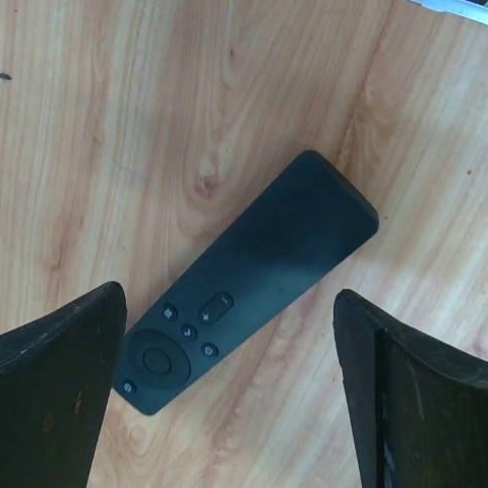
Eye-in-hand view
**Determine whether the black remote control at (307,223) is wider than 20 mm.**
yes

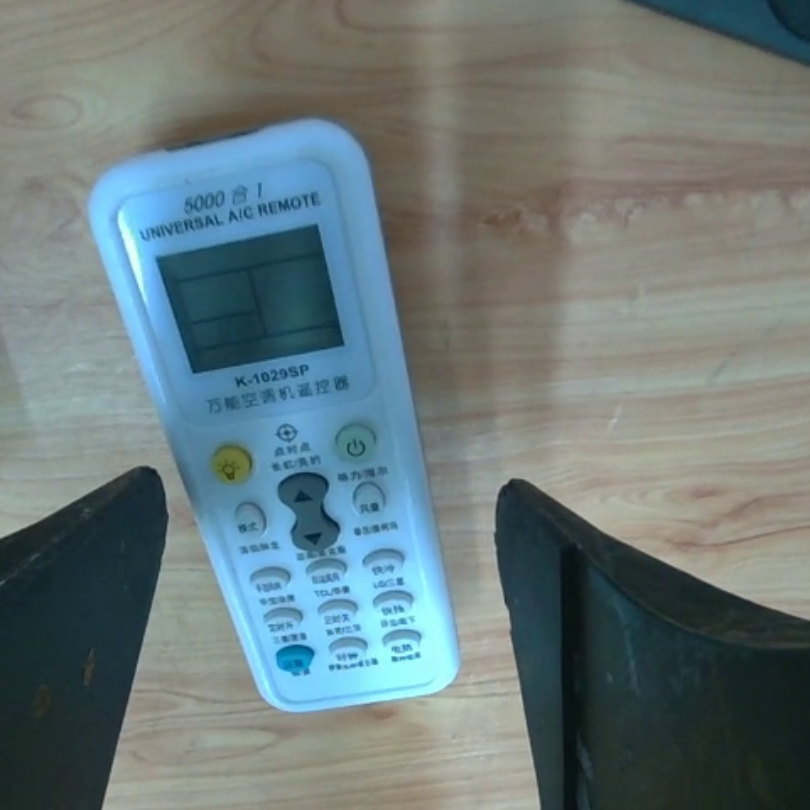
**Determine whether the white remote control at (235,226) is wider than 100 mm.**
no

